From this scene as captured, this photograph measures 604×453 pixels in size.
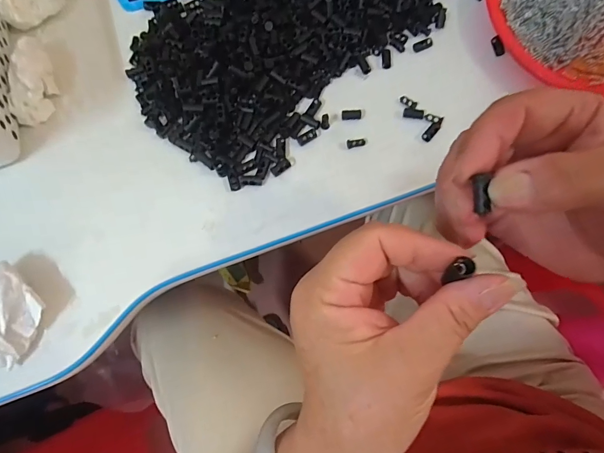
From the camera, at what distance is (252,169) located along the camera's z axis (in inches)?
12.38

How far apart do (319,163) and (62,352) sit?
10.15 inches

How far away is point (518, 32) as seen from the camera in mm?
339

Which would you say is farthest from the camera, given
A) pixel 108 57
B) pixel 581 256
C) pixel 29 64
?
pixel 108 57

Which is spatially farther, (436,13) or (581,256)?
(436,13)

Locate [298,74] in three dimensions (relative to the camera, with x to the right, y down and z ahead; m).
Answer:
(-0.003, -0.143, 0.335)

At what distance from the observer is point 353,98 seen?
0.342m

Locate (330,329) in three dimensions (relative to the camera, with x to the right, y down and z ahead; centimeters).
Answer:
(1.2, 4.1, 14.5)

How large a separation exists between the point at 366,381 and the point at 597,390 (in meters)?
0.380

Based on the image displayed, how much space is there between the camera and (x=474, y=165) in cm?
14.4

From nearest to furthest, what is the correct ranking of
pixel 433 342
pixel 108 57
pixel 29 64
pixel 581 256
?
pixel 433 342 → pixel 581 256 → pixel 29 64 → pixel 108 57

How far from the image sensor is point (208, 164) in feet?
1.042

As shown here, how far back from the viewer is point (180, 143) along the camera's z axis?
1.069ft

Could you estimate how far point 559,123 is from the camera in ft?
0.493

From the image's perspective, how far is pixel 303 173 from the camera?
0.319m

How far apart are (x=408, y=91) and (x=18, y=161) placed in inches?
14.38

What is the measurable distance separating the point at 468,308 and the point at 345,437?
70 mm

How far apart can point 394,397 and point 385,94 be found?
0.935 feet

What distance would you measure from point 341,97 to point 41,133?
0.283 meters

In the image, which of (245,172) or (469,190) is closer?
(469,190)

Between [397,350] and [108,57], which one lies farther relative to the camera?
[108,57]

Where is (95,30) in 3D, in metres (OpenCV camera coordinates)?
(-0.217, -0.206, 0.378)

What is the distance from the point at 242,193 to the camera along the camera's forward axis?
12.31 inches
